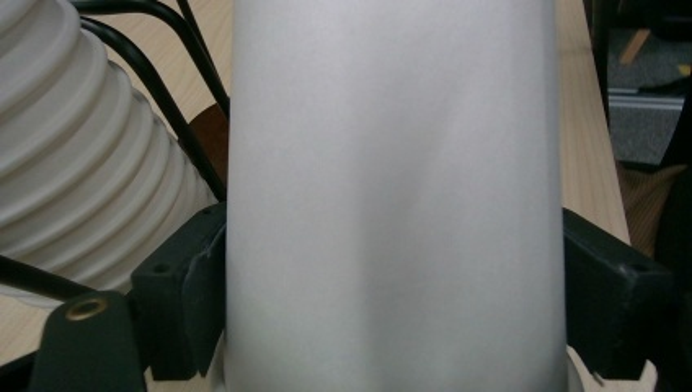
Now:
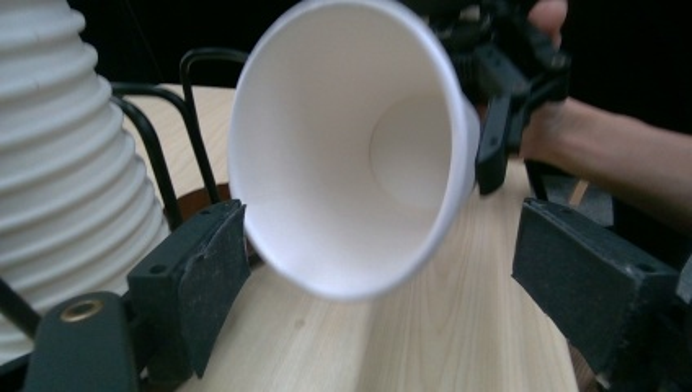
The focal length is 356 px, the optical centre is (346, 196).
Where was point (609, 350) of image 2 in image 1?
on the gripper
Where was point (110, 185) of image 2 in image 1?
[116, 140]
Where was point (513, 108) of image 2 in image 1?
out of view
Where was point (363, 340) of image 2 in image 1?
hidden
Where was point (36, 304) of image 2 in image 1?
[83, 273]
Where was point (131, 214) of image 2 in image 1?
[150, 166]
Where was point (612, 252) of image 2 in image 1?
on the gripper
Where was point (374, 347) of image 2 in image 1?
hidden
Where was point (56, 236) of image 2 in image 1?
[76, 208]
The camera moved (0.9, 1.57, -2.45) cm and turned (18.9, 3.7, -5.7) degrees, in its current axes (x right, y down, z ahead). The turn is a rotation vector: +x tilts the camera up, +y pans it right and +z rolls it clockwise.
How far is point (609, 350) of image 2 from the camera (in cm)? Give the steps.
Match in image 1: it moves with the camera, so can't triangulate
Depth ≈ 5.7 cm
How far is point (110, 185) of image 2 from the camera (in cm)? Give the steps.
Match in image 1: (116, 140)
Lens distortion: small
With the camera's turn undone = (116, 140) rotated by (-18.9, -3.7, 5.7) degrees = (85, 234)
Parallax in y = 234 − 185 = 49 px
Pixels from centre = 234 − 196 = 38 px
Depth = (focal length × move down − pixels from centre × move ahead) / parallax = (356 × 1.57 − 38 × (-2.45)) / 49 = (558.92 − (-93.1)) / 49 = 652.02 / 49 = 13.3 cm
